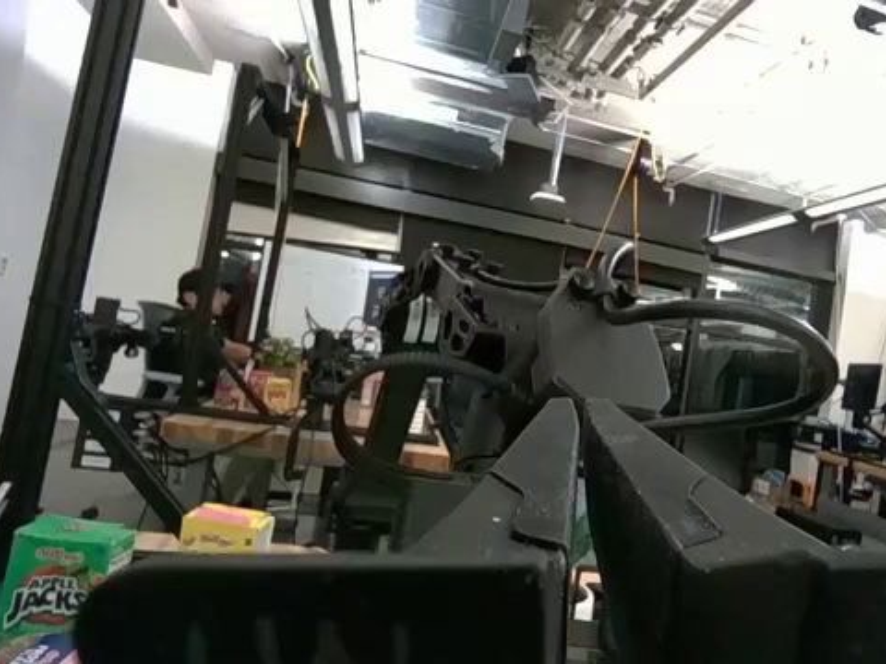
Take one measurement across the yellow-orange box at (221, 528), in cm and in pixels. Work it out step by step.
Real size ≈ 8.4 cm
Edge pixels: (181, 528), (272, 528)
Size in the image = 272 − 181 = 91 px
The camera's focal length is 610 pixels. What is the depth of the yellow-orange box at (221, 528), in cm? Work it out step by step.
Depth = focal length × real size ÷ size in the image = 610 × 8.4 ÷ 91 = 56.3 cm
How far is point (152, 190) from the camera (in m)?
3.571
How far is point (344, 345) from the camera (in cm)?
199.6
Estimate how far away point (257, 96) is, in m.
2.278
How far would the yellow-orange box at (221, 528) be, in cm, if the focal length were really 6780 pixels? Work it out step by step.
Depth = focal length × real size ÷ size in the image = 6780 × 8.4 ÷ 91 = 625.8 cm
